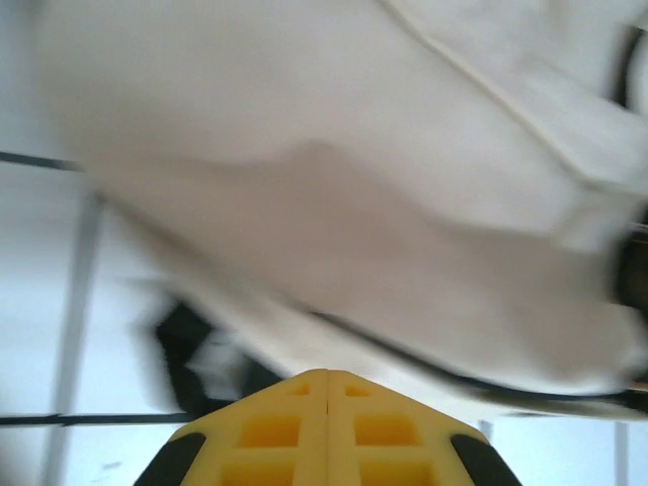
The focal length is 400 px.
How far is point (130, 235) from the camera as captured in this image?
167 mm

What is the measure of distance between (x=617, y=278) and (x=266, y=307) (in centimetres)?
20.4

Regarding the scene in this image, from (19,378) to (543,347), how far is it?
0.240 m

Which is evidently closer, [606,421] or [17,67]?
[17,67]

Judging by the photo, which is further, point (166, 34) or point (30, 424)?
point (166, 34)

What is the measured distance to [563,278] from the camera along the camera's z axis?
0.224m

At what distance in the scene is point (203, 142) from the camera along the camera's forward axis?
17.7cm

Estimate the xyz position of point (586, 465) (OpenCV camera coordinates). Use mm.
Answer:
(153, 127, 229)

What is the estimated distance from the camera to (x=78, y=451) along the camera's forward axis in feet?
0.509

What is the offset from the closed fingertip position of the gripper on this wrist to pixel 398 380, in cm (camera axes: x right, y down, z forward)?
(3.5, 2.9, 9.5)

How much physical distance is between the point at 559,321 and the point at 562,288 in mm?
19

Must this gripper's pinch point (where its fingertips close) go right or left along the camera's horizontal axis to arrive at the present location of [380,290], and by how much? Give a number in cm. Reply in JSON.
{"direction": "right", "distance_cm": 2.7}

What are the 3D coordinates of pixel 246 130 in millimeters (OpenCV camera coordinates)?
(-34, -53, 182)

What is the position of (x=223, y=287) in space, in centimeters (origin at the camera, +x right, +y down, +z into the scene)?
(-4.3, 1.8, 17.6)

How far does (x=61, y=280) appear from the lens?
0.518ft

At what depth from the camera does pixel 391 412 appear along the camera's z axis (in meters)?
0.072

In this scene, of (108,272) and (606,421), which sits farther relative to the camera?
(606,421)

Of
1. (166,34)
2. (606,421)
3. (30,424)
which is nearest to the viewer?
(30,424)

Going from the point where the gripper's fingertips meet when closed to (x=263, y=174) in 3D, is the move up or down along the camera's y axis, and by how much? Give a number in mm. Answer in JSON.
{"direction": "up", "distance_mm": 67}

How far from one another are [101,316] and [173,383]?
0.131ft

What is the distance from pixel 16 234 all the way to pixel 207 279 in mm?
74

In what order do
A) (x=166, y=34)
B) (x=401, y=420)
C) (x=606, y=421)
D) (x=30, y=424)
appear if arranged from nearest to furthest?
(x=401, y=420) < (x=30, y=424) < (x=166, y=34) < (x=606, y=421)

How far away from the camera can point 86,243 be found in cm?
16.2

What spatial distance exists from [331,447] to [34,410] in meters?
0.147

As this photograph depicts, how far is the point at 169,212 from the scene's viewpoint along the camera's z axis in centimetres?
17.0

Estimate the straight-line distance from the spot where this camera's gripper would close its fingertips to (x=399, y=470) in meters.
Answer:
0.036

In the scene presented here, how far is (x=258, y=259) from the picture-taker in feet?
0.598
